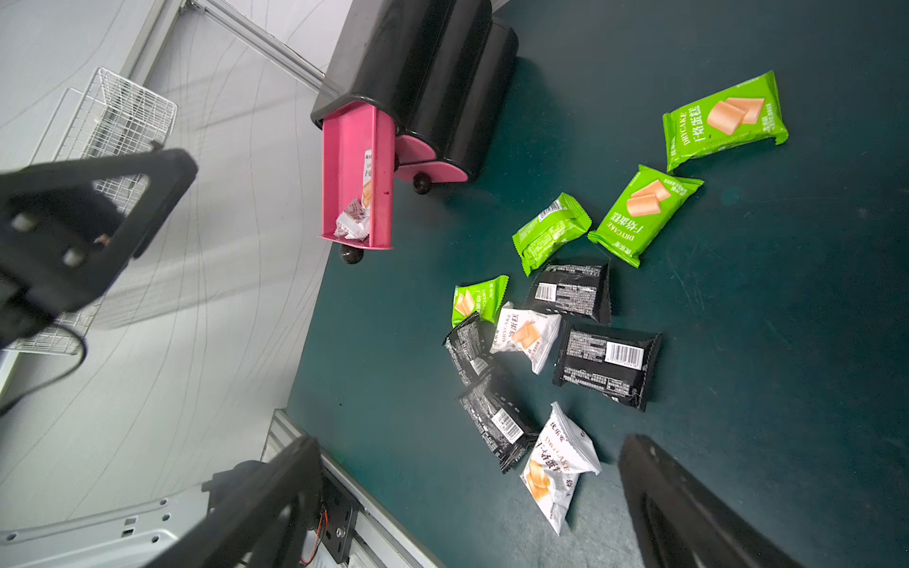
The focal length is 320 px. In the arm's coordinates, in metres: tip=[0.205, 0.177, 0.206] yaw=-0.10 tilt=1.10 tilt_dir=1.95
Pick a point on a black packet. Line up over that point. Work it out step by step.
Black packet: at (607, 358)
Where the gripper would land: (655, 452)
Gap right in the image ≈ -0.016 m
Gap up in the image ≈ 0.064 m
Image right, in the arm's axes = (cos(yaw), sin(yaw)) = (cos(-0.10), sin(-0.10)) = (0.995, -0.100)
Image up, in the arm's axes = (-sin(yaw), cos(yaw)) = (0.100, 0.995)
Move = gap right * image right + gap up * image up = -0.016 * (0.995, -0.100) + 0.064 * (0.100, 0.995) = (-0.010, 0.065) m
Goal = tip + move = (0.205, 0.177) + (-0.010, 0.065) = (0.195, 0.242) m
Distance to move = sqrt((-0.010)^2 + 0.065^2) = 0.066 m
Lined up before moving (within 0.02 m)? 0.066 >= 0.02, so no
